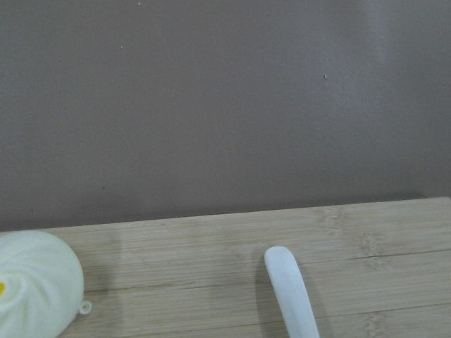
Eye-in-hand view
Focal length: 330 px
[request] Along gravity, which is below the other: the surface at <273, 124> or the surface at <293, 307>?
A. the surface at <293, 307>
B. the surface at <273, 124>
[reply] B
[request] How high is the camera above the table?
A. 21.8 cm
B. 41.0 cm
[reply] A
